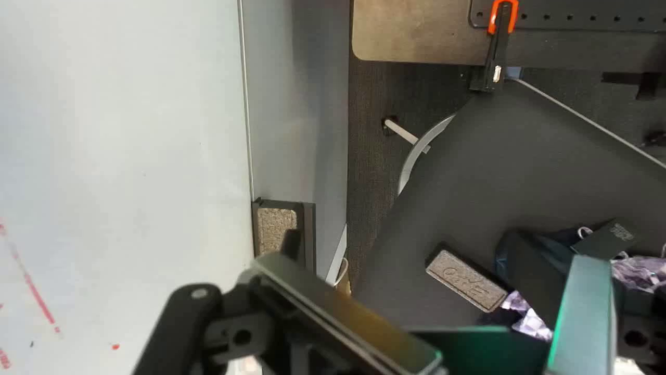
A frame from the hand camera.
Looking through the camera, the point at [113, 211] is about 287 millimeters away.
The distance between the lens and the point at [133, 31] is 294 millimeters.
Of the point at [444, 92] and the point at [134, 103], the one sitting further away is the point at [444, 92].
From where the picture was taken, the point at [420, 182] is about 602 millimeters away.
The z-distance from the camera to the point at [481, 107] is 536 millimeters.
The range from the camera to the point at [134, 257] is 314 millimeters.
